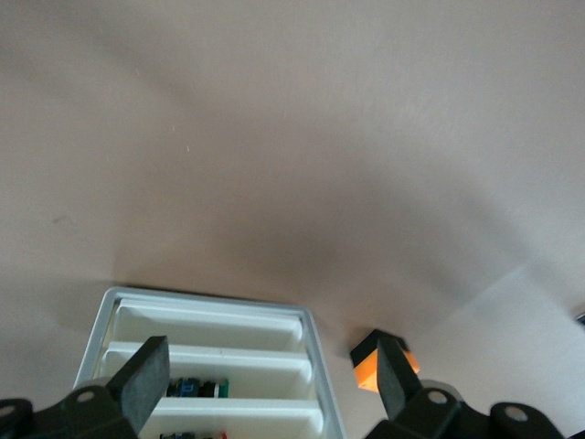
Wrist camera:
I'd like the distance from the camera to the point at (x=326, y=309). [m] 0.558 m.
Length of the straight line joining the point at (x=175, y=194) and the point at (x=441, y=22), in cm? 33.1 cm.
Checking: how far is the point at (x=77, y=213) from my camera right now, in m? 0.405 m.
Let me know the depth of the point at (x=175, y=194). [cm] 40.9 cm.
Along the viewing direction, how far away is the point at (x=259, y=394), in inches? 19.5 in.
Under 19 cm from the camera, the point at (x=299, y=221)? No.
